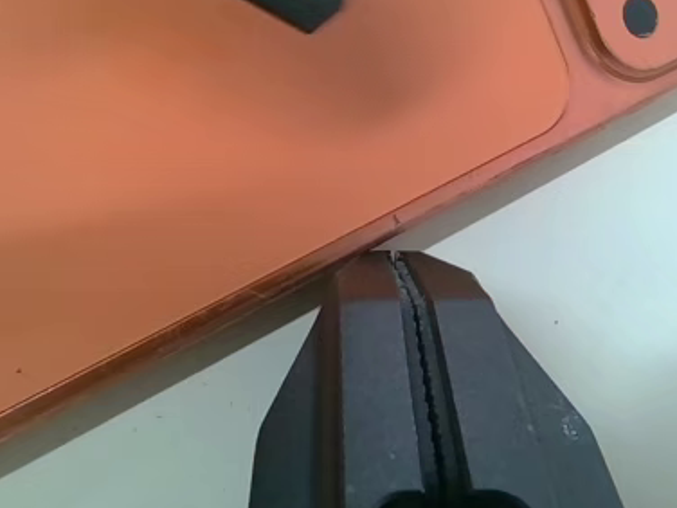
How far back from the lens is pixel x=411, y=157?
That's 0.095m.

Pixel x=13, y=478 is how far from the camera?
Somewhere near 0.092m.

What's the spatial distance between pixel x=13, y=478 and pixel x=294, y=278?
Straight line: 0.045m.

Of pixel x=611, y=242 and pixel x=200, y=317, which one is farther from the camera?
Probably pixel x=611, y=242.

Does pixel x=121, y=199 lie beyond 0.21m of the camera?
No

